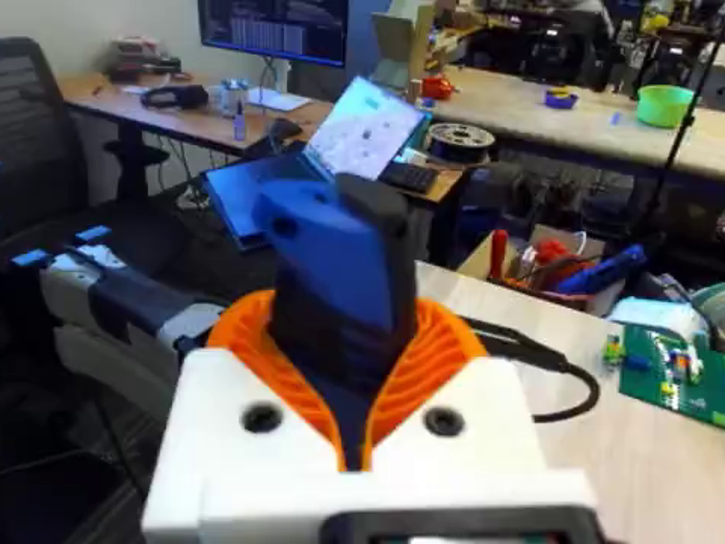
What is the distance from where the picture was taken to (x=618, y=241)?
2.583 meters

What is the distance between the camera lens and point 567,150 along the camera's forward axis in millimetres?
2085

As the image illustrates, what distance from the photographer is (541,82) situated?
2.836m

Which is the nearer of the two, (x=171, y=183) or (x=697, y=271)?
(x=697, y=271)

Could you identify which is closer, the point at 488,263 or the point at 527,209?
the point at 488,263

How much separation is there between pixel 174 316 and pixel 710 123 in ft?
8.778

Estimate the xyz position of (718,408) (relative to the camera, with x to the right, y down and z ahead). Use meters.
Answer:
(0.444, 0.171, 0.715)

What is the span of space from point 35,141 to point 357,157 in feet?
4.084

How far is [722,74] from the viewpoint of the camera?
6.626 metres

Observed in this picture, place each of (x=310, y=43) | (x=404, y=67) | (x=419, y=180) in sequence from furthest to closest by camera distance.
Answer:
(x=404, y=67)
(x=310, y=43)
(x=419, y=180)

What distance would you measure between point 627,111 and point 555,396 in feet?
7.153

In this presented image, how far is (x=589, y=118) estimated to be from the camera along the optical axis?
92.12 inches

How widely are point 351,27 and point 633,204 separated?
1.577 m

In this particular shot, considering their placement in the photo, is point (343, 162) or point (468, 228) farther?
point (468, 228)

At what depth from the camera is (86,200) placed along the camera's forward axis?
196.3 centimetres

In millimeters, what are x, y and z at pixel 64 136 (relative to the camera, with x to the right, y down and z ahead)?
(-1033, -469, 1855)

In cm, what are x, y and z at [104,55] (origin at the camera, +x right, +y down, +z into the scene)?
(-113.7, -95.9, 236.9)

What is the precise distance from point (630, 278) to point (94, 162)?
2.249 metres

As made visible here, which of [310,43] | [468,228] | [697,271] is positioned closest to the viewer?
[310,43]

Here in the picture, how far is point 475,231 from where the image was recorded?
8.909 feet

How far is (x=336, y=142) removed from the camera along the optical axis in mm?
1238

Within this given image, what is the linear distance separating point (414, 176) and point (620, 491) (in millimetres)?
1085

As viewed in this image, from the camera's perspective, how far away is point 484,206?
2.958 metres
